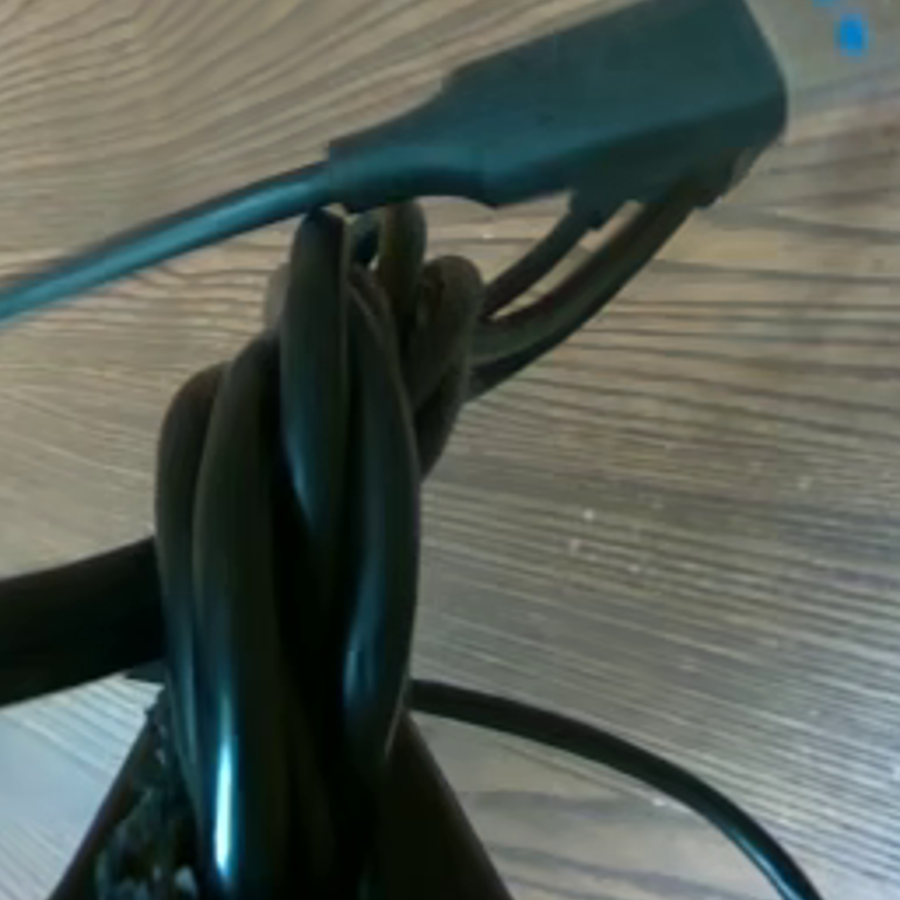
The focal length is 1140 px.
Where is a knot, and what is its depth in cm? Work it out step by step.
Location: (309, 428)
Opposite edges: (159, 533), (416, 586)
Span in pixels = sqrt((416 - 159)**2 + (586 - 533)**2) = 262 px
Physical span ~ 2.0 cm
Distance = focal length * physical span / span in pixels = 1140 * 2.0 / 262 = 8.7 cm
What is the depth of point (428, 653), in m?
0.38
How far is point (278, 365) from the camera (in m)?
0.09
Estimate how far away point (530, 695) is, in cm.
34.6
